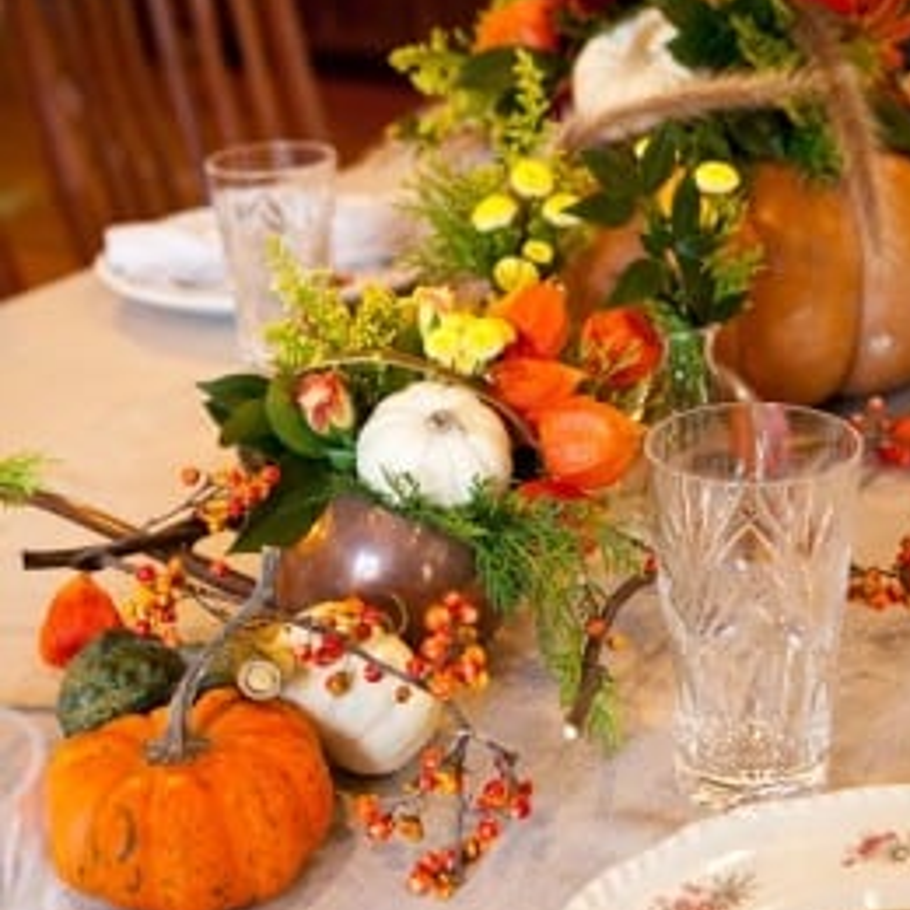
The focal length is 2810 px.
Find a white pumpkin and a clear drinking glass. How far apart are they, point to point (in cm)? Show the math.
White pumpkin: at (362, 705), depth: about 109.1 cm
Clear drinking glass: at (754, 589), depth: about 111.8 cm
Gap across the image: about 16.1 cm
Depth gap = 111.8 - 109.1 = 2.7 cm
Distance = sqrt(gap across the image^2 + depth gap^2) = sqrt(16.1^2 + 2.7^2) = 16.3 cm
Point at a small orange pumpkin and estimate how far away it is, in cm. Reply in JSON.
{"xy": [190, 810], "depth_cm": 102.4}
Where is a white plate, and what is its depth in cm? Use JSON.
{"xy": [218, 292], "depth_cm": 162.5}
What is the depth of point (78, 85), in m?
2.147
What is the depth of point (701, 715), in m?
1.116
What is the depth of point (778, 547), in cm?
111.0
